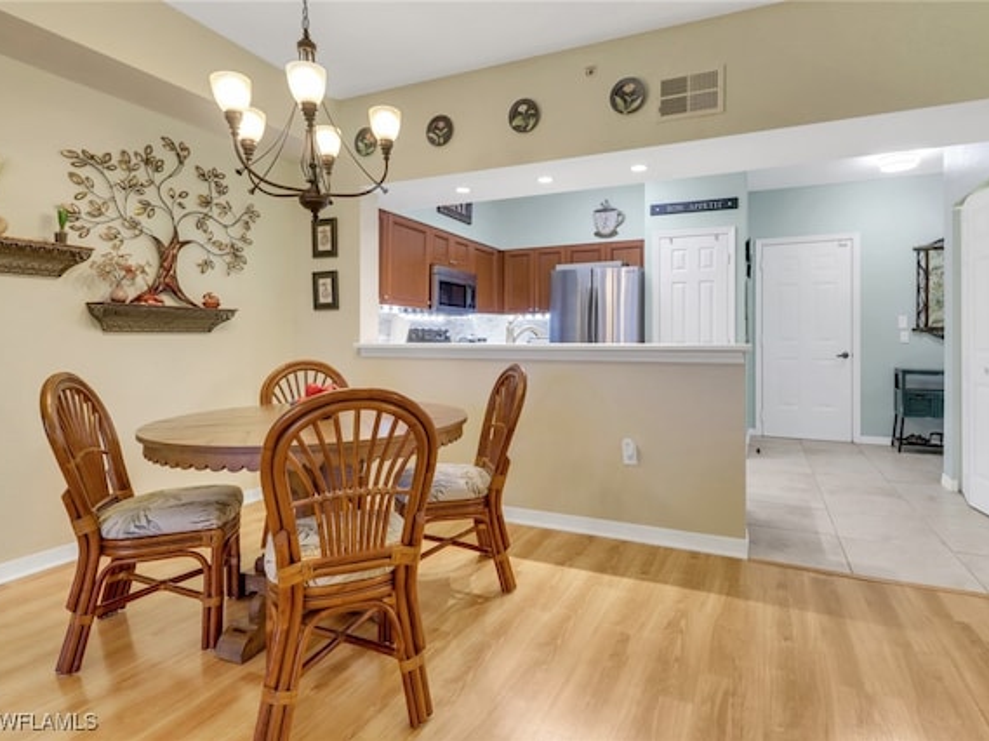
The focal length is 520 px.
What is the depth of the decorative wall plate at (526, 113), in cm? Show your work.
Endpoints: (525, 97), (525, 133)
Physical size ≈ 21.8 cm
Size in the image = 133 - 97 = 36 px
Distance = focal length * physical size / size in the image = 520 * 21.8 / 36 = 314.9 cm
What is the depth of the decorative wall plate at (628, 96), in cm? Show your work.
Endpoints: (628, 76), (628, 115)
Physical size ≈ 21.4 cm
Size in the image = 115 - 76 = 39 px
Distance = focal length * physical size / size in the image = 520 * 21.4 / 39 = 285.3 cm
